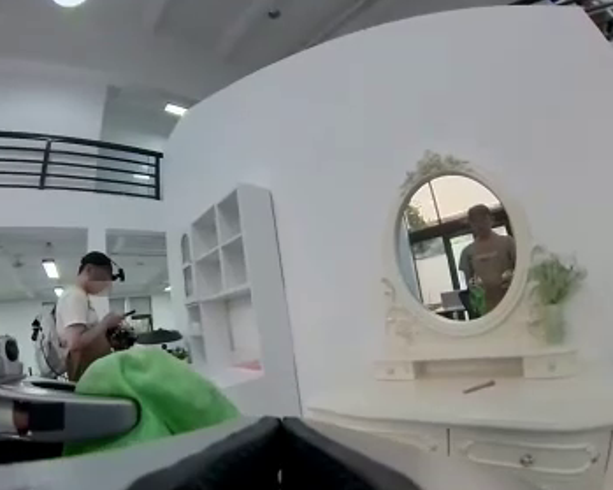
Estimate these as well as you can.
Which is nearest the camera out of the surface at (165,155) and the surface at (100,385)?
surface at (100,385)
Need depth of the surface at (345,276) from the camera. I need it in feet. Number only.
4.4
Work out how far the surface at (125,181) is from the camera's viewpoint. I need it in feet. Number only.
10.1
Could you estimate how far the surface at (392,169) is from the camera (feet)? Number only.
4.0
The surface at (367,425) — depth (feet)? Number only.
2.3
